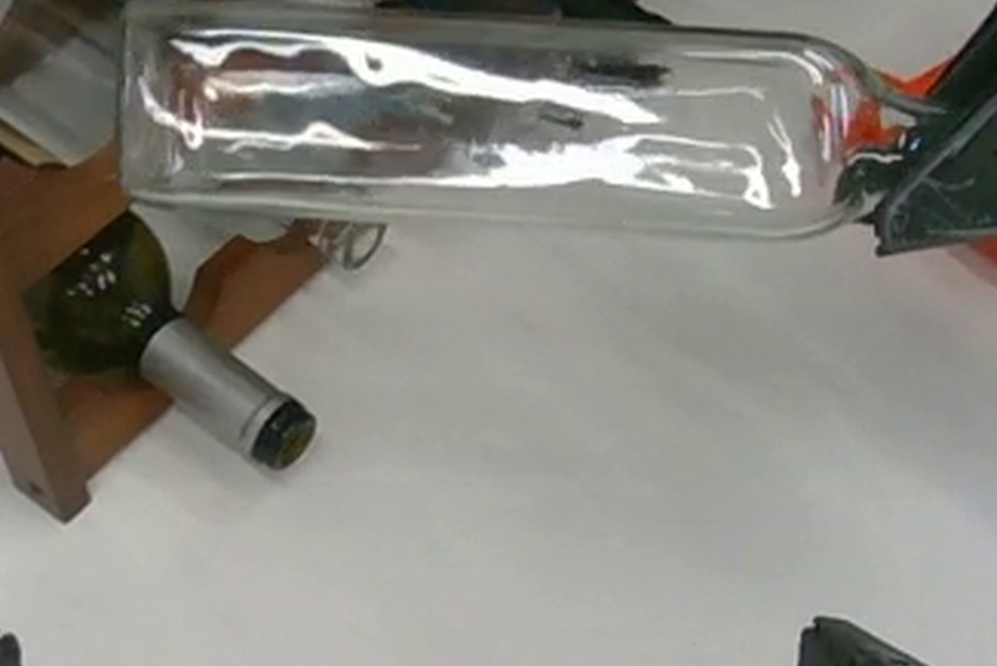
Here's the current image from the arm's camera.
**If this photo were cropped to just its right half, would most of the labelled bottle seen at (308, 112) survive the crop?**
No.

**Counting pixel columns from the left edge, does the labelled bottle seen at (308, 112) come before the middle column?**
Yes.

